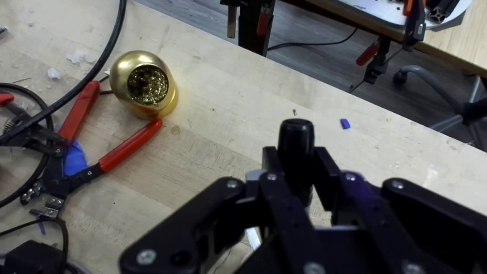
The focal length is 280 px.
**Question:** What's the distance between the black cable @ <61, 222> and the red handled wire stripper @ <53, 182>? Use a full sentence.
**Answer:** The distance separating the black cable @ <61, 222> and the red handled wire stripper @ <53, 182> is roughly 48 mm.

